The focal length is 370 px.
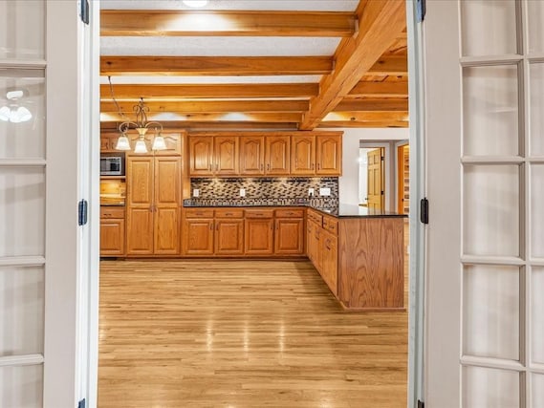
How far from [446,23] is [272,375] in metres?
2.15

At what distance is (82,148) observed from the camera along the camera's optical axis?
4.48 ft

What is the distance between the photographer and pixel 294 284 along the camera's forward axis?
485cm

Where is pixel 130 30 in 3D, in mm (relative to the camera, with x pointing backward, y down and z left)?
(-2735, -1312, 1068)

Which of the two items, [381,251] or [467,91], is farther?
[381,251]

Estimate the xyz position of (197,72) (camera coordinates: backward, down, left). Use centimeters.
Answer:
(-377, -136, 77)

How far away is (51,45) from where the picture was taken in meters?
1.30

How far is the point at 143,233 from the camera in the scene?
6.36 metres

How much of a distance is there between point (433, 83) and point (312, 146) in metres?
5.54

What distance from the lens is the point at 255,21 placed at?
2.78 meters

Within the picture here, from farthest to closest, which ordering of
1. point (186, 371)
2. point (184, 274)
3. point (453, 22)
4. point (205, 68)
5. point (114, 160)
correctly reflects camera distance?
1. point (114, 160)
2. point (184, 274)
3. point (205, 68)
4. point (186, 371)
5. point (453, 22)

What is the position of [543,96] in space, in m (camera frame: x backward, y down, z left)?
(-1.32, -0.37, -0.95)

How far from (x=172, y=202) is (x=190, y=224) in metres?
0.50

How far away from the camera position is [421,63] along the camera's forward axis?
4.60ft

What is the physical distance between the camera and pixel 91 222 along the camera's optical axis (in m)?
1.43

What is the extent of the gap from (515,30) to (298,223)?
5222 millimetres

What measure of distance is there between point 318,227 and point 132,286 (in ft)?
8.52

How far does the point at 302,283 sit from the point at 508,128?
3822mm

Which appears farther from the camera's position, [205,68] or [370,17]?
[205,68]

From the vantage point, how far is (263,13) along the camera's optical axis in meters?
2.79

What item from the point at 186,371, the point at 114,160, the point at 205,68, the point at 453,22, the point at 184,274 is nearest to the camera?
the point at 453,22

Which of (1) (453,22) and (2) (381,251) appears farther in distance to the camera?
(2) (381,251)

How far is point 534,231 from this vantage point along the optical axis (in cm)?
131
